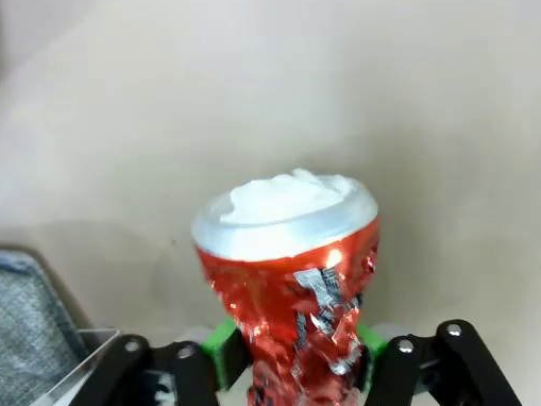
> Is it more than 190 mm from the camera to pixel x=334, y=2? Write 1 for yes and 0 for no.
0
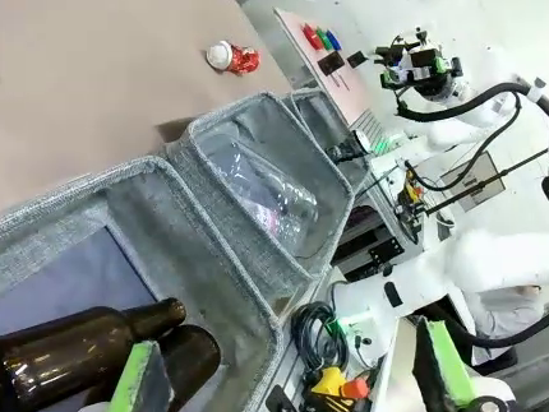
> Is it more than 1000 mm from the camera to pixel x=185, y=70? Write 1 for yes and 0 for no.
0
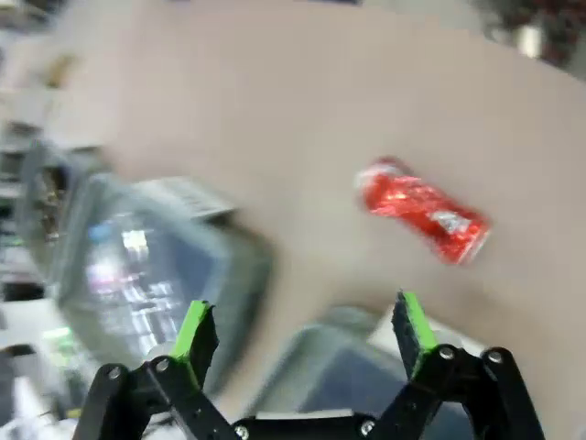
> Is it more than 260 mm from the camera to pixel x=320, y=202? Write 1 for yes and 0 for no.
1
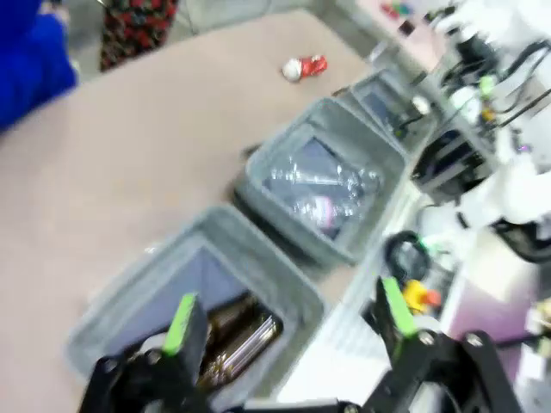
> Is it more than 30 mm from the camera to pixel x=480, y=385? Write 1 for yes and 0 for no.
1
